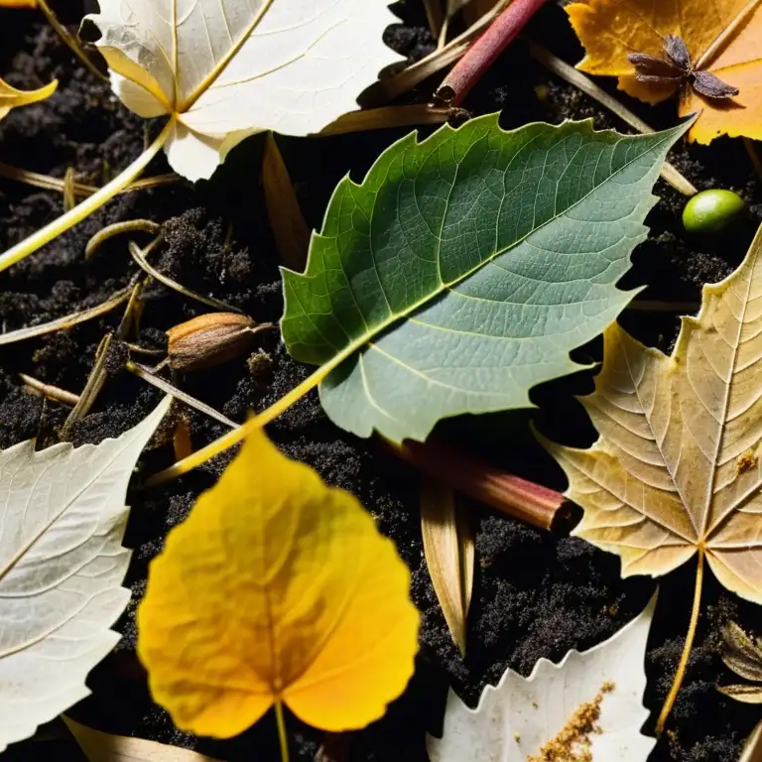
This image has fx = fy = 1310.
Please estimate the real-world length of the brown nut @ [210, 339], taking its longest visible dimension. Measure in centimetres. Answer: Approximately 2.0 centimeters.
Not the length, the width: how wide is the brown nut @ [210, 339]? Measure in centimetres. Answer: Approximately 1.0 centimeters.
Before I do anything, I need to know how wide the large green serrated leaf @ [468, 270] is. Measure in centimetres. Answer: Approximately 5.0 centimeters.
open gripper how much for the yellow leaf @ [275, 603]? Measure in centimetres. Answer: Approximately 4.7 centimeters.
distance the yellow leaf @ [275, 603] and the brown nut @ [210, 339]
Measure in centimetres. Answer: Approximately 5.6 centimeters.
